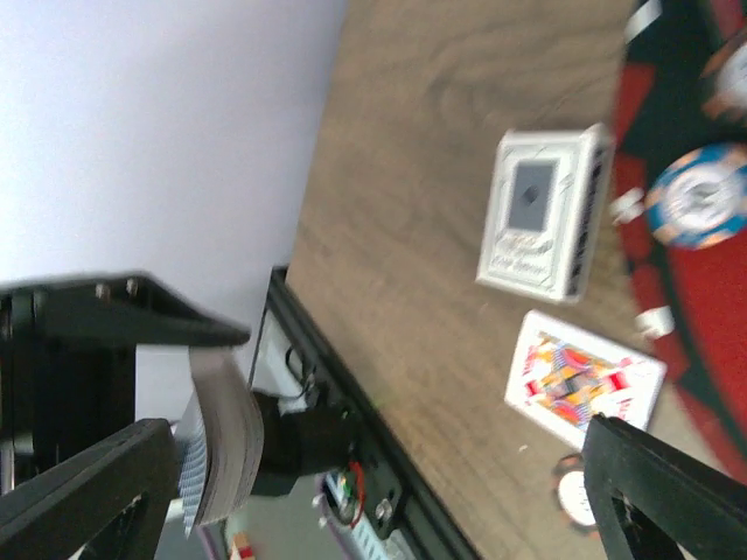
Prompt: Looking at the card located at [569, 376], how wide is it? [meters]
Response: Around 0.084 m, I'd say.

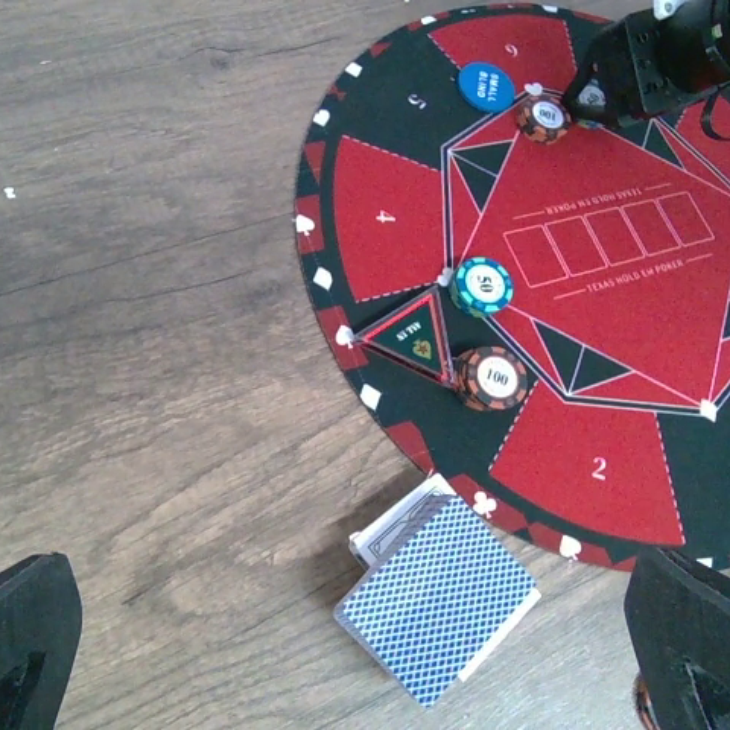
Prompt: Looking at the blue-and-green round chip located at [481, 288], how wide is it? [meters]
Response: Around 0.042 m, I'd say.

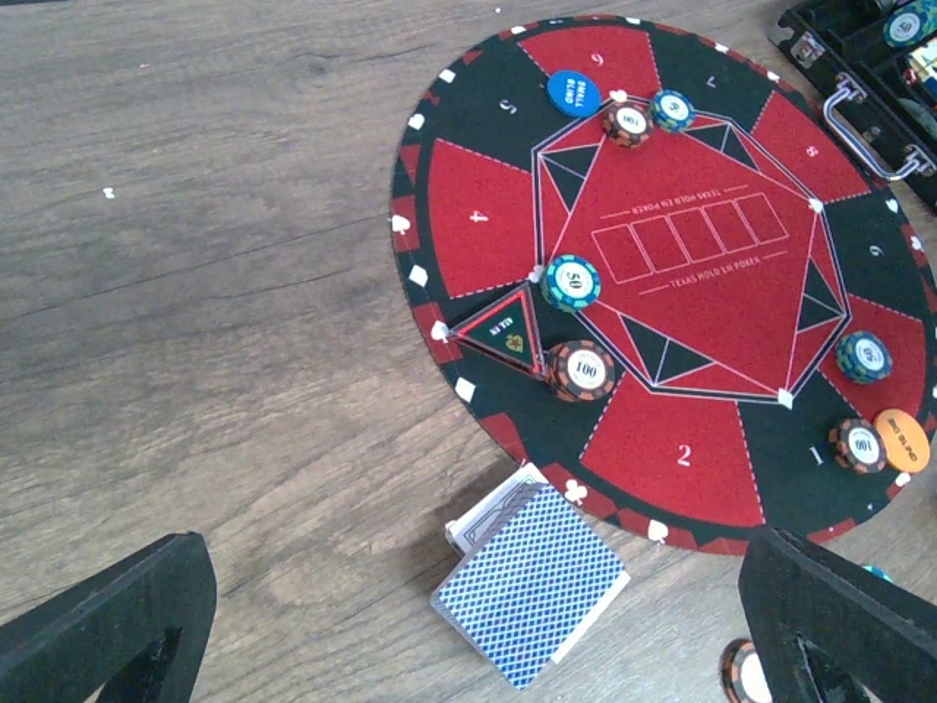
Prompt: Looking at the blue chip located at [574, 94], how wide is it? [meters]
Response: Around 0.048 m, I'd say.

